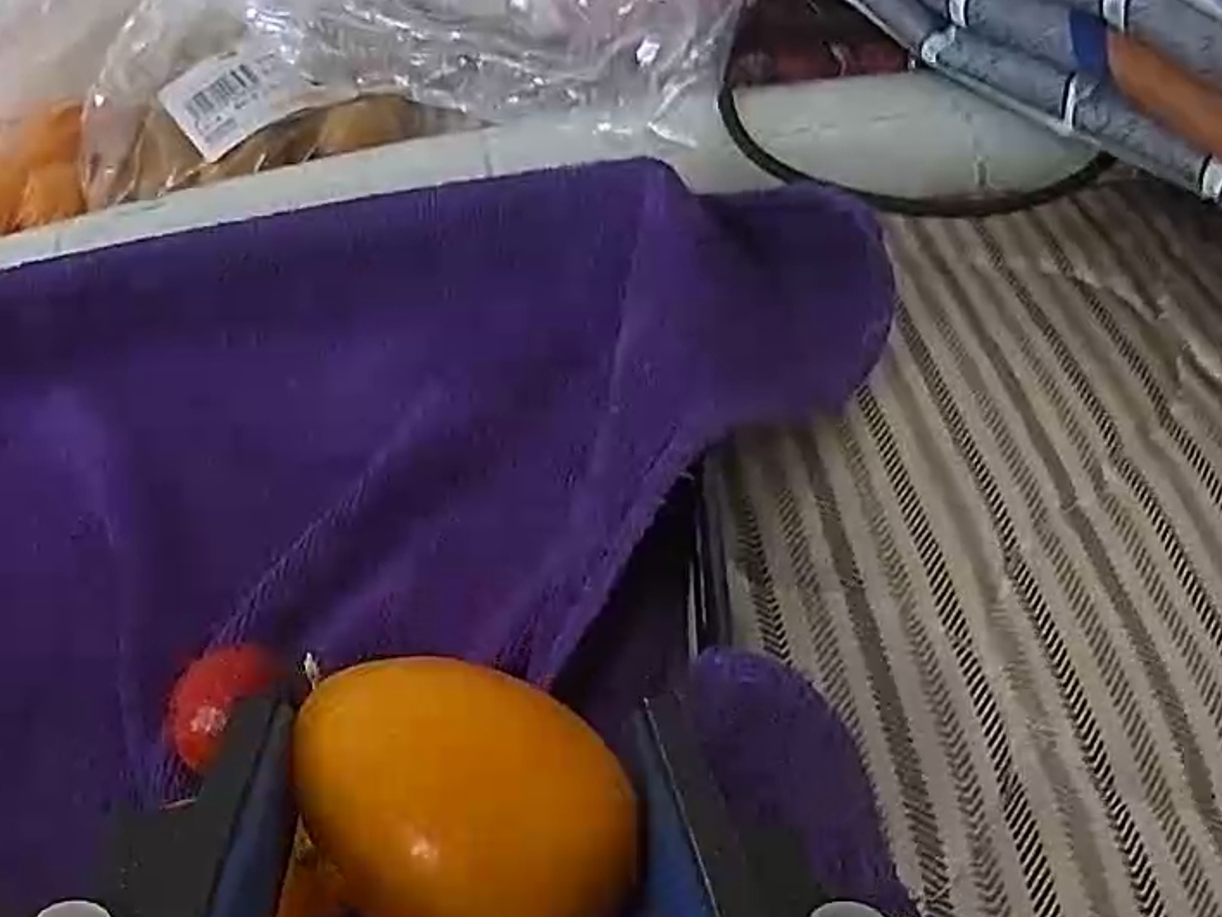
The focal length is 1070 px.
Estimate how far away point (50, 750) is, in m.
0.184
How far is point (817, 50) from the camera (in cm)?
26.5
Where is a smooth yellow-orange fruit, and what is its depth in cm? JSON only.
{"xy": [472, 810], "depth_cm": 9.9}
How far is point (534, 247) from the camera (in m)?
0.224
